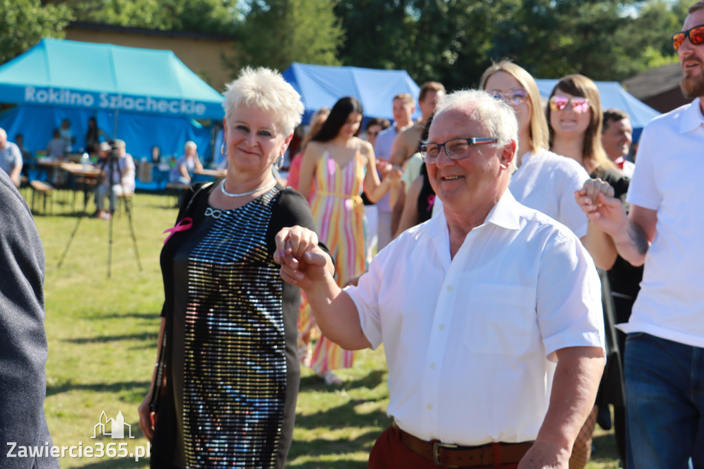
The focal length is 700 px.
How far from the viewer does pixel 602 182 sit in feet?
8.68

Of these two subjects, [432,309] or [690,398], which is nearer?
[432,309]

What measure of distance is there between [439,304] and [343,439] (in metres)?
3.25

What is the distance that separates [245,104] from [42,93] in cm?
1311

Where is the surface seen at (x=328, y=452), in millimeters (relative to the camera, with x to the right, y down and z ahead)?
(-164, 1514, 4848)

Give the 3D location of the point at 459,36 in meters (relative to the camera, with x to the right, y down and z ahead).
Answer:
(6.59, -12.11, 42.81)

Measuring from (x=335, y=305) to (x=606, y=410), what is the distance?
2.53 metres

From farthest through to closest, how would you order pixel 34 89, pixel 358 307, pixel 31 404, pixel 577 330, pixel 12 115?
pixel 12 115, pixel 34 89, pixel 358 307, pixel 577 330, pixel 31 404

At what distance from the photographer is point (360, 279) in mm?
2420

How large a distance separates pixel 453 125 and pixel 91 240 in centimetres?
1242

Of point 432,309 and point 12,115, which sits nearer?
point 432,309

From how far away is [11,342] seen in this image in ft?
5.33

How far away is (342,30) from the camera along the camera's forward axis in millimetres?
39344

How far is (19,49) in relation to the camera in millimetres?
27797

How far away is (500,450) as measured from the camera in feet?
6.82

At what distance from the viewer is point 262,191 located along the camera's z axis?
2949 mm

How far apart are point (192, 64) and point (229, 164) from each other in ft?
117

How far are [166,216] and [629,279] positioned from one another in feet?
48.4

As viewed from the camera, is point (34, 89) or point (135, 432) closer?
point (135, 432)

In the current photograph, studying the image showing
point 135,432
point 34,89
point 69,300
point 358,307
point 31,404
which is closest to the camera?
point 31,404

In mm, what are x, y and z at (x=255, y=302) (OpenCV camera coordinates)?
(-382, 268, 2762)

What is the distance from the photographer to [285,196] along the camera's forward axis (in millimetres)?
2908

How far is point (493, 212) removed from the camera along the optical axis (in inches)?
86.4
